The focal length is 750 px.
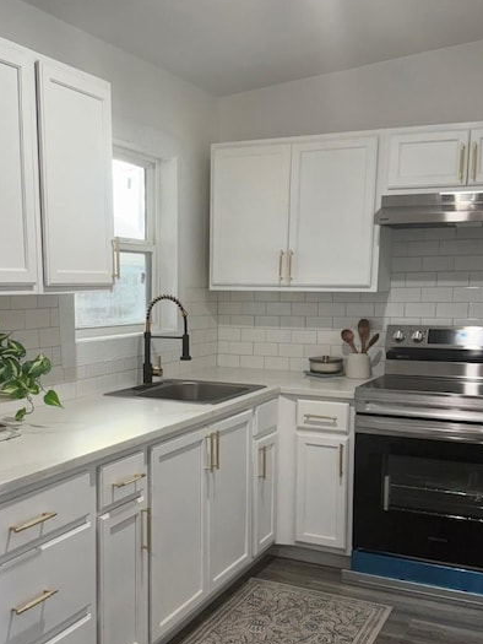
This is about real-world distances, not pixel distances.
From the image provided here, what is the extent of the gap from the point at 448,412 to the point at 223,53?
206 cm

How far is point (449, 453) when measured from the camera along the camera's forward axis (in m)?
3.32

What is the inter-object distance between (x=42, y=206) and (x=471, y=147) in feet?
6.89

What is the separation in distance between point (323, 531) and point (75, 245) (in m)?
1.93

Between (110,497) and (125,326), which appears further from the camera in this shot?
(125,326)

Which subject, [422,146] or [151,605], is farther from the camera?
[422,146]

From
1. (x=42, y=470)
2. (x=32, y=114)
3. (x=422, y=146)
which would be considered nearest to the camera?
(x=42, y=470)

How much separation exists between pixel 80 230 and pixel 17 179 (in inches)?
14.2

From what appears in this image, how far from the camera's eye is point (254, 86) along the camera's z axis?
4354 millimetres

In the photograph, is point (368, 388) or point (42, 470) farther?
point (368, 388)

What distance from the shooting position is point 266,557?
384 cm

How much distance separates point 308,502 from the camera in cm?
369

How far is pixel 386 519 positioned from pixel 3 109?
7.88ft

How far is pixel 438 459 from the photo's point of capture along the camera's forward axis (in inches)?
133

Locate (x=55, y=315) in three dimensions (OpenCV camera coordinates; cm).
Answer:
(-77, -2, 308)

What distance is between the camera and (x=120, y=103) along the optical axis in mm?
3500

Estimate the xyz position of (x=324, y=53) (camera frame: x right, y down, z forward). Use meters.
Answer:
(0.41, -1.35, 3.90)

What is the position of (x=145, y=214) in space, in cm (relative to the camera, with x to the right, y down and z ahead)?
(-51, -57, 398)

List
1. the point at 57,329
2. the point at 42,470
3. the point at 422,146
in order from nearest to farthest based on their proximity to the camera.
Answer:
the point at 42,470
the point at 57,329
the point at 422,146

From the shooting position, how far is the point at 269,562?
12.5 feet

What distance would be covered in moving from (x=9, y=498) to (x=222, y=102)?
10.4 feet

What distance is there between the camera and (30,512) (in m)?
2.00

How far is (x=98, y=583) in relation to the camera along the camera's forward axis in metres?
2.33
